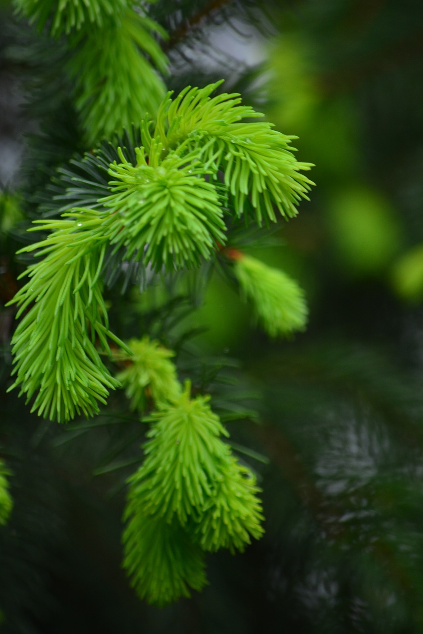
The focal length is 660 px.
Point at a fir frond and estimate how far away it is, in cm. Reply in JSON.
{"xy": [63, 321], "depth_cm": 21.0}
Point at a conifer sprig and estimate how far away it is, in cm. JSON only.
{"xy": [185, 501], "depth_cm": 22.2}
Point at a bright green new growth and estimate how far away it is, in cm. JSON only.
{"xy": [153, 237], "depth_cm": 19.8}
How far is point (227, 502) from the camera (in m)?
0.229
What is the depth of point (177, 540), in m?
0.246
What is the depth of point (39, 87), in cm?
31.4
